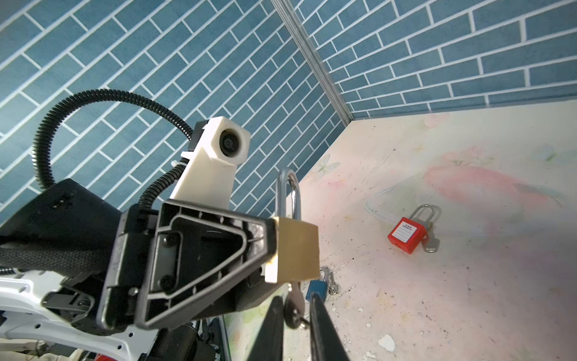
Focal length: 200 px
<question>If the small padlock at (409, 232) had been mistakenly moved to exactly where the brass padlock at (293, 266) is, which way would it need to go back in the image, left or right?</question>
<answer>right</answer>
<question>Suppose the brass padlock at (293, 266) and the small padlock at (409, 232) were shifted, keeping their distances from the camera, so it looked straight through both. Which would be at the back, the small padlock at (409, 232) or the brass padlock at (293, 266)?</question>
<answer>the small padlock</answer>
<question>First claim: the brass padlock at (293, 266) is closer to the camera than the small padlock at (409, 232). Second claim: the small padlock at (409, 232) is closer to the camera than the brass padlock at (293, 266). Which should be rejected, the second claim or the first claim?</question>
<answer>the second claim</answer>
